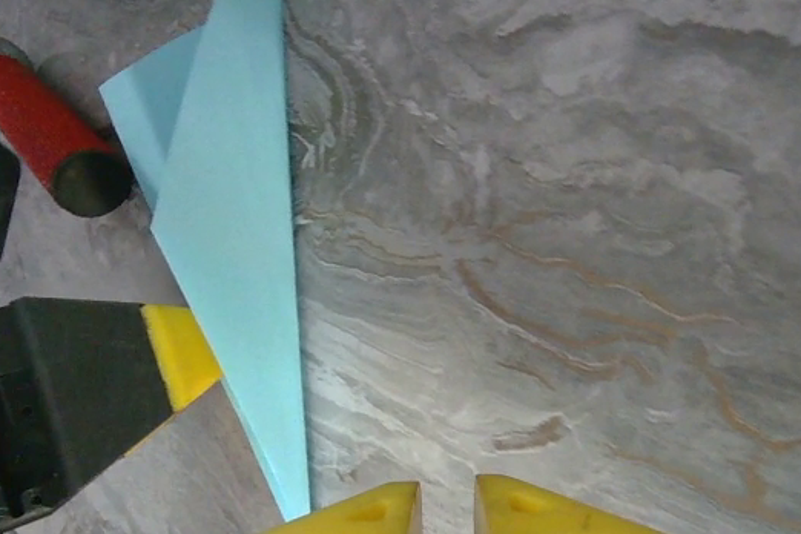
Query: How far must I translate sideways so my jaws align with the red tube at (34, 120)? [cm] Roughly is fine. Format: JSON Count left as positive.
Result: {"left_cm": 23}
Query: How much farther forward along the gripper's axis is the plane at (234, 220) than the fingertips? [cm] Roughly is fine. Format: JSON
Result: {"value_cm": 13}
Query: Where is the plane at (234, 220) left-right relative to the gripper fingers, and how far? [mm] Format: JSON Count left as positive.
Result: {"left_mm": 76}
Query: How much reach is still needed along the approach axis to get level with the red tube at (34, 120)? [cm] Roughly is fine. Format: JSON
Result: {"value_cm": 27}
